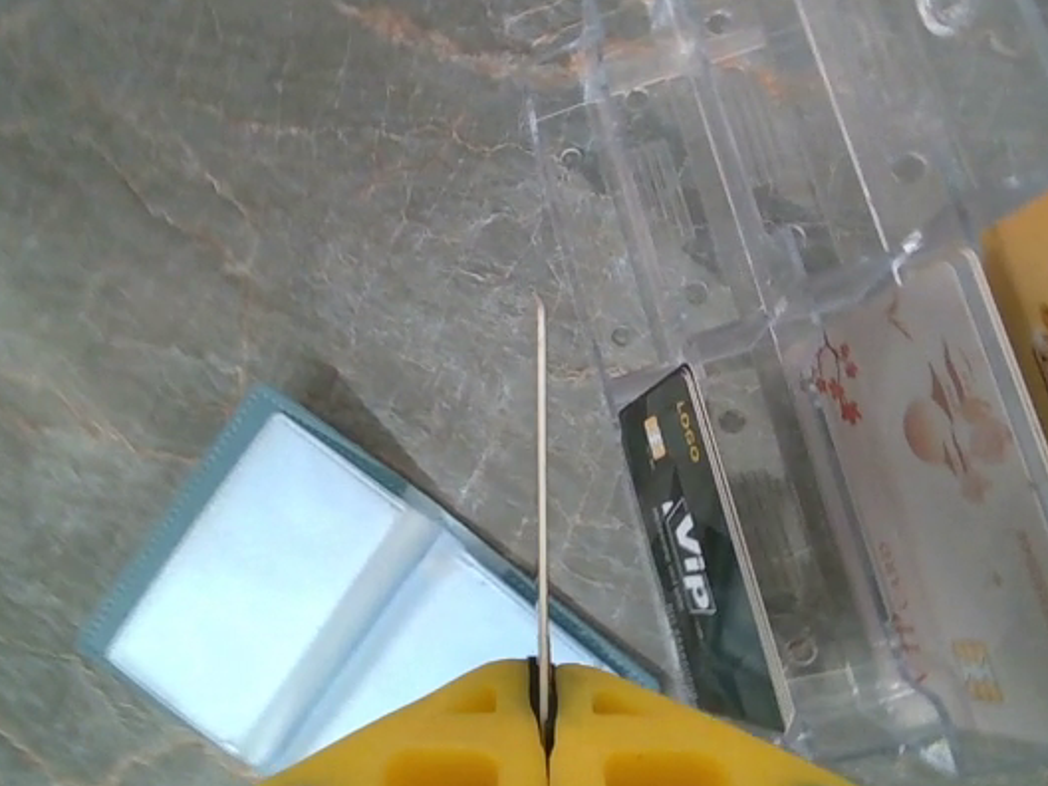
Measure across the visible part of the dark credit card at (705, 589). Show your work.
True span ≈ 8.5 cm
Edges: (652, 388), (739, 718)
Span in the image = √((739 - 652)² + (718 - 388)²) = 341 px
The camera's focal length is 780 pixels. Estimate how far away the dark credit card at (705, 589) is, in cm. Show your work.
Distance from the camera = focal length × true span / span in the image = 780 × 8.5 / 341 = 19.4 cm
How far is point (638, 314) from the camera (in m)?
0.24
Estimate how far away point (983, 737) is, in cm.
14.3
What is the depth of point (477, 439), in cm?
24.8
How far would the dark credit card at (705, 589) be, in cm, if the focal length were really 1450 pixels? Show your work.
Distance from the camera = focal length × true span / span in the image = 1450 × 8.5 / 341 = 36.1 cm
